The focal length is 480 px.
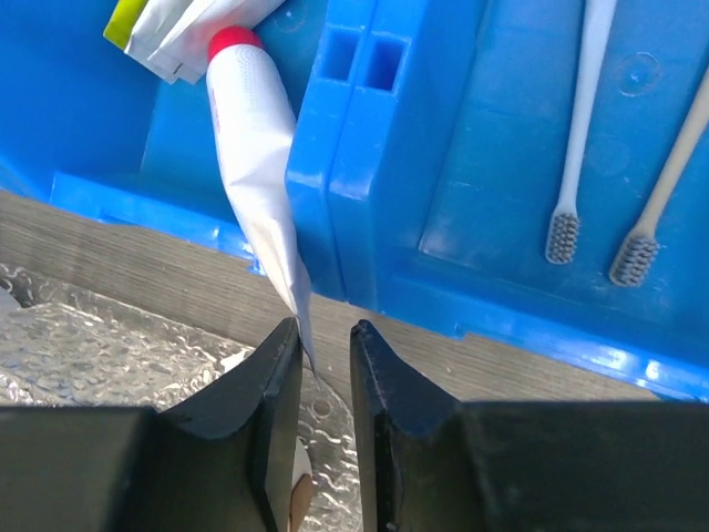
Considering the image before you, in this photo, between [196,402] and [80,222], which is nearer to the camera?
[196,402]

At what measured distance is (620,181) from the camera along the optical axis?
0.197 meters

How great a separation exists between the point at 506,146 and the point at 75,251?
0.778ft

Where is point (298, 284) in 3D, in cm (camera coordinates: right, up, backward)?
(-1.6, -0.5, -13.7)

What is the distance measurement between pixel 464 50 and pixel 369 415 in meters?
0.152

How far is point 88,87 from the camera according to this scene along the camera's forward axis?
0.678 ft

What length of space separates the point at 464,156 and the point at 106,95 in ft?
0.545

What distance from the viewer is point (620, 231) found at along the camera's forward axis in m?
0.197

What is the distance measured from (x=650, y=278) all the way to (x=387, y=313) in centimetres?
11.1

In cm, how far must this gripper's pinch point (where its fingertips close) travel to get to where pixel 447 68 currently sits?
9.3

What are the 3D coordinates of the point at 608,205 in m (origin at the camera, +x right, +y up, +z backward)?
(0.103, 0.024, -0.198)

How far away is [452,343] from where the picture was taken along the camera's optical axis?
0.219 meters

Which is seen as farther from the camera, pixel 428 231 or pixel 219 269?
pixel 219 269

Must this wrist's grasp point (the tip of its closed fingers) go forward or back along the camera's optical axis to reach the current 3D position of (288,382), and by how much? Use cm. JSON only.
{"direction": "back", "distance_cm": 4.6}

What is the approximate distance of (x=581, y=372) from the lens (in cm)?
20.7

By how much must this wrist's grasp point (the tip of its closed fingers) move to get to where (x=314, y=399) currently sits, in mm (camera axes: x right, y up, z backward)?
(-10, -46, -86)

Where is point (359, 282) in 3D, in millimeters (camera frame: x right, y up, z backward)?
(1, -5, -153)

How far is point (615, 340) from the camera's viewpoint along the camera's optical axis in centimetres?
15.3

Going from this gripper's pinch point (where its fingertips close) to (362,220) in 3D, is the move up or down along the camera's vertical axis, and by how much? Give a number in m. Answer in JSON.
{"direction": "up", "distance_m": 0.031}

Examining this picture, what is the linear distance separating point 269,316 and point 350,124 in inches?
5.79

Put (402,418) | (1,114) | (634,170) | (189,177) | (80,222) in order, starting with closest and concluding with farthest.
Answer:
(402,418) → (1,114) → (634,170) → (189,177) → (80,222)

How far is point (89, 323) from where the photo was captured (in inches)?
9.68

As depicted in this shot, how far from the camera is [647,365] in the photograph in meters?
0.150

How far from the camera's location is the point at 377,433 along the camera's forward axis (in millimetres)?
69

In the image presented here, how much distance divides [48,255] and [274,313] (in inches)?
5.79

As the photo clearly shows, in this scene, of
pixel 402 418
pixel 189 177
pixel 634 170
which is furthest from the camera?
pixel 189 177

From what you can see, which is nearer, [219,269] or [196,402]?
[196,402]
